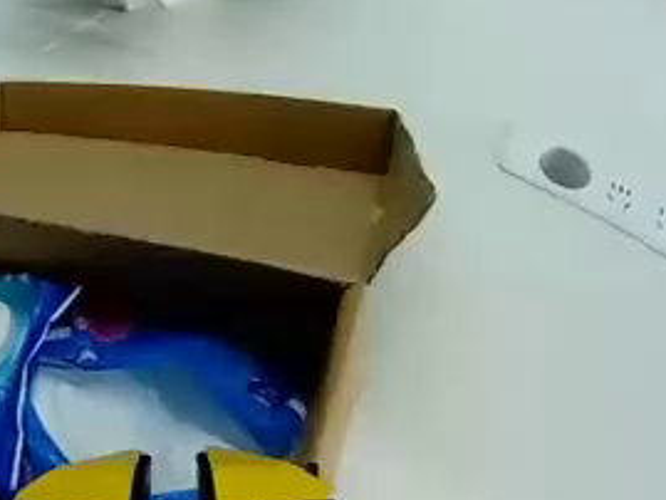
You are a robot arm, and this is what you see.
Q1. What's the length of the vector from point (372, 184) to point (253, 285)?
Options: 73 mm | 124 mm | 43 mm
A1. 124 mm

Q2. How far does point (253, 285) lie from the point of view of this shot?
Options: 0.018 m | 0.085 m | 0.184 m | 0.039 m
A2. 0.184 m

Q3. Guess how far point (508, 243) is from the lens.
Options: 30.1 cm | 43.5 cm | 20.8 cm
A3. 30.1 cm

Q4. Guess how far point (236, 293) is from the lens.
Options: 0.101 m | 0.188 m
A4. 0.188 m

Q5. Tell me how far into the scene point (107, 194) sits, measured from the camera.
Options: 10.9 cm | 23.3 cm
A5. 23.3 cm

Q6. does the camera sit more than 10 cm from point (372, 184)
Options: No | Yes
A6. Yes

